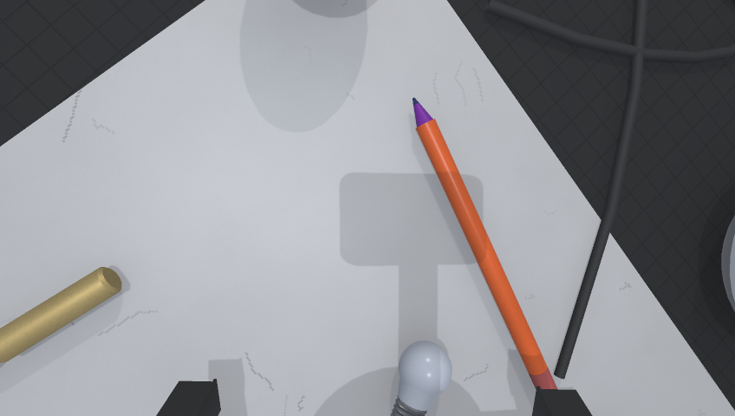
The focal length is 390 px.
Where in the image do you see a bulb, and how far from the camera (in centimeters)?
[421, 378], 13.5 centimeters

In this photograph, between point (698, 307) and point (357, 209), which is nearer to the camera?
point (357, 209)

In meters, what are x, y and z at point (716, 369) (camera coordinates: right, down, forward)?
(0.155, 0.072, 0.175)

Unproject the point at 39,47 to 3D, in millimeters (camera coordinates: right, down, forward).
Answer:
(-110, -54, 132)

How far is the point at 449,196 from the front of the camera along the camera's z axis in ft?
0.49

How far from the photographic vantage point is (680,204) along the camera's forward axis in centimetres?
16.9

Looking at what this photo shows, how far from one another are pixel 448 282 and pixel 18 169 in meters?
0.16

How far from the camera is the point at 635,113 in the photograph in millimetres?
160

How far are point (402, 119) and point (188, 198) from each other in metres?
0.08

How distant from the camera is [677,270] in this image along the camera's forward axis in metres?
0.17

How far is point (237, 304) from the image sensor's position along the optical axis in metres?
0.14

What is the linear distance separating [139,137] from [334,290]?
0.09 meters

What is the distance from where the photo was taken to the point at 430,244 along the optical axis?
154 mm

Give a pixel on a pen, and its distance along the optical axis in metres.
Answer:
(482,247), 0.148 metres

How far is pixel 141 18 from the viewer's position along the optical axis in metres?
0.14

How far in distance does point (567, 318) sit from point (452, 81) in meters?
0.11

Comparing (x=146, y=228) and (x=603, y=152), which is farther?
(x=603, y=152)

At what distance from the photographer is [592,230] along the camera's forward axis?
0.536 ft
